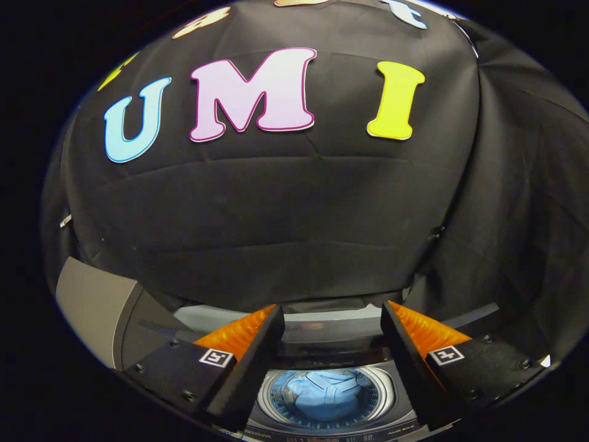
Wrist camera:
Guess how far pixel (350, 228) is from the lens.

It's 665 millimetres away.

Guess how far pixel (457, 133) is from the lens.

It's 449 millimetres away.

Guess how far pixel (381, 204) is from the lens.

It's 615 millimetres away.

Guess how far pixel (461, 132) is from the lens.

It's 444 millimetres away.

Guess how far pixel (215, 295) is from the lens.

It's 861 millimetres away.

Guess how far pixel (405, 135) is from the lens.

It's 483 millimetres away.

